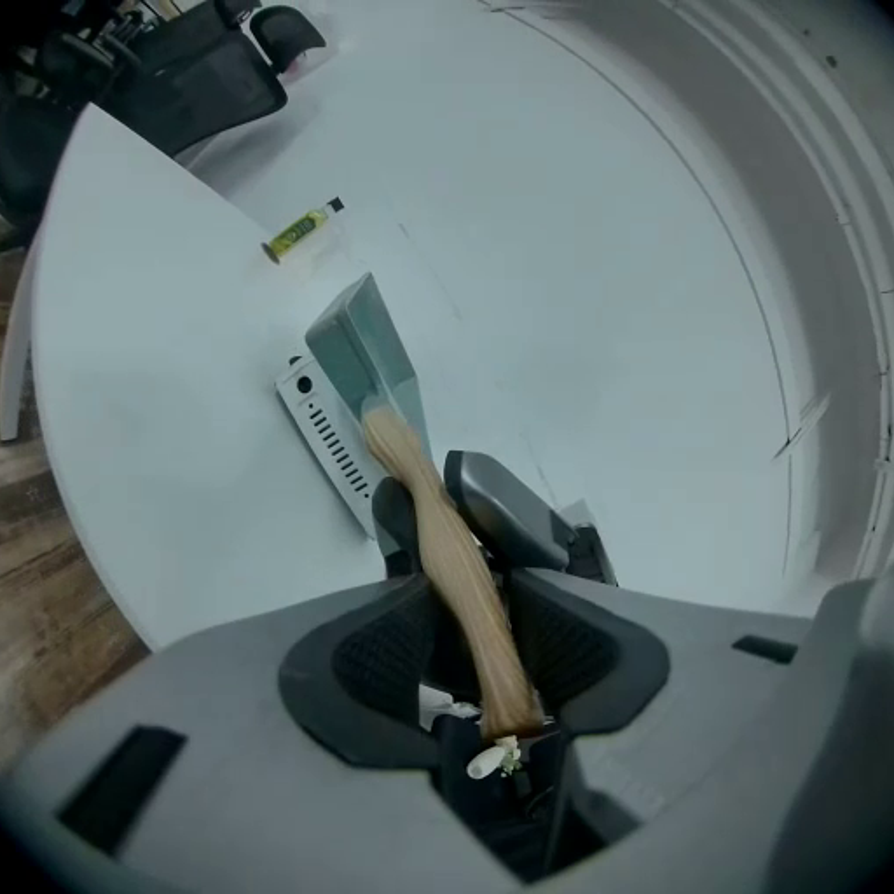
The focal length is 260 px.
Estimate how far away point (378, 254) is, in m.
0.593
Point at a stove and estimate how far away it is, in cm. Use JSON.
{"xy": [318, 440], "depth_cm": 32.7}
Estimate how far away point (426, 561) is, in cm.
10.4
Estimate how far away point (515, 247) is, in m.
0.597
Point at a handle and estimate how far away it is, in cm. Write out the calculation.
Pixel: (453, 561)
Edge pixels: (429, 579), (483, 558)
Apparent span = √((483 − 429)² + (579 − 558)²) = 58 px
Physical span ≈ 2.4 cm
Distance from the camera = focal length × physical span / apparent span = 260 × 2.4 / 58 = 10.8 cm
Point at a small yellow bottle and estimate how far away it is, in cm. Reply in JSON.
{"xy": [304, 229], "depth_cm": 51.4}
